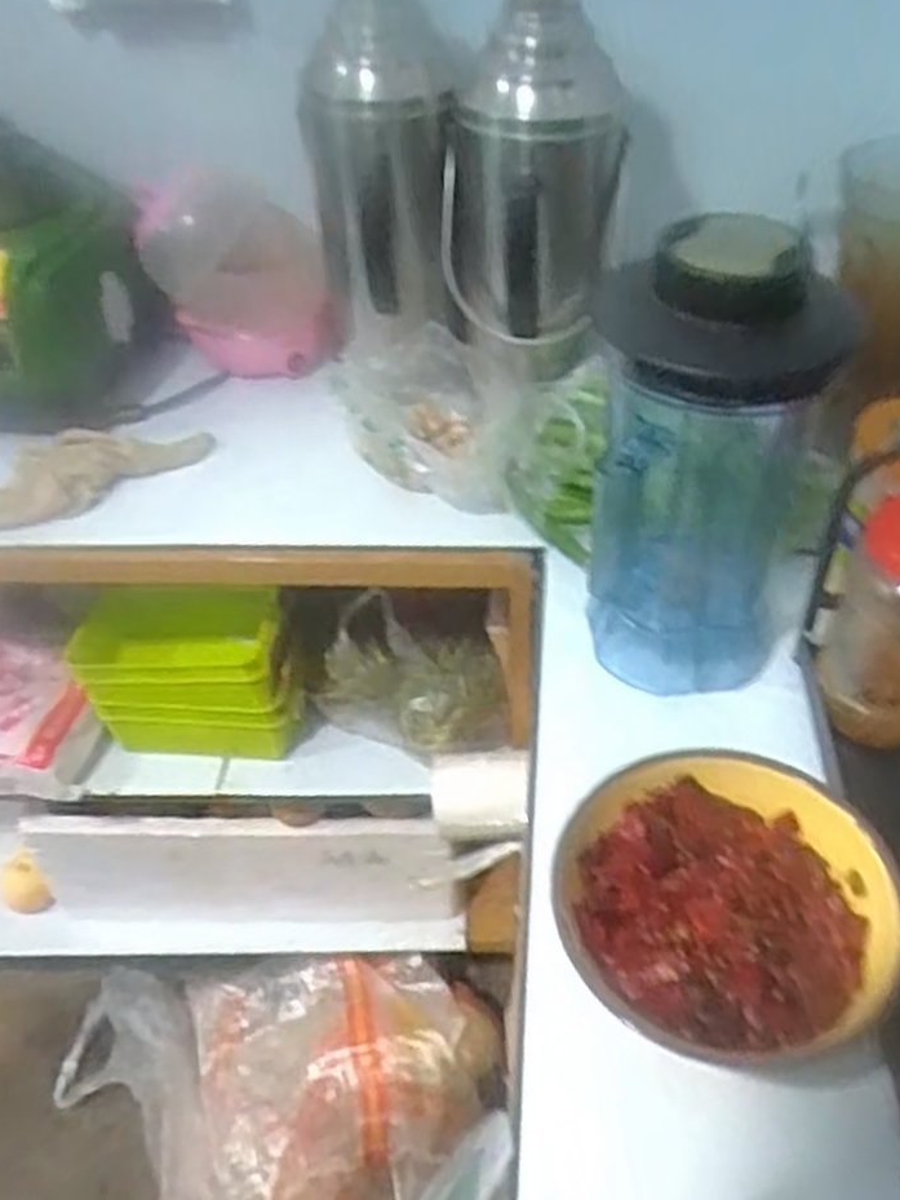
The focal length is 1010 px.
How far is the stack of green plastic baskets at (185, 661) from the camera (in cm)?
103.5
